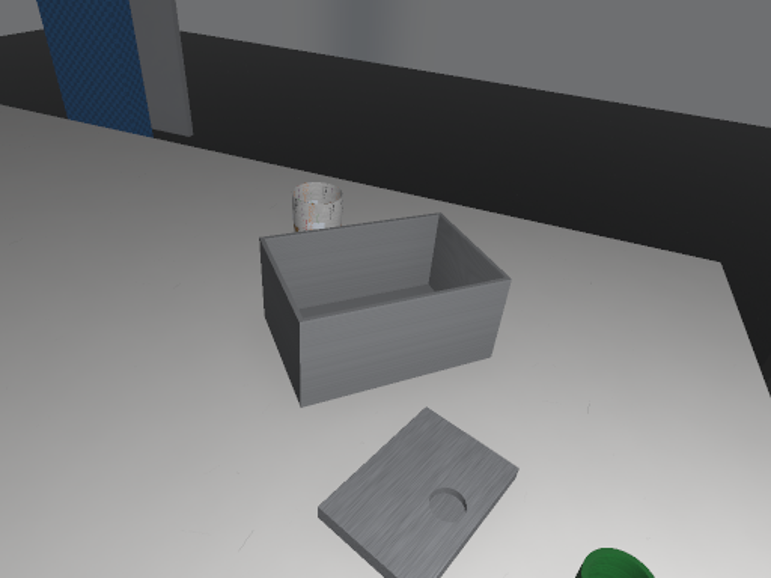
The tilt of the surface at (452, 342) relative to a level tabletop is 90°.
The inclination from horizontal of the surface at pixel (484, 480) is 0°.
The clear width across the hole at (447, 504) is 27 mm.
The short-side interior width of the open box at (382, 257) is 127 mm.
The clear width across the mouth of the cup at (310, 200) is 61 mm.
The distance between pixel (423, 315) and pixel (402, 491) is 146 mm.
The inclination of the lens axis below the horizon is 35°.
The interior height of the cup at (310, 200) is 66 mm.
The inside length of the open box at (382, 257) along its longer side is 190 mm.
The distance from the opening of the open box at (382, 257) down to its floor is 92 mm.
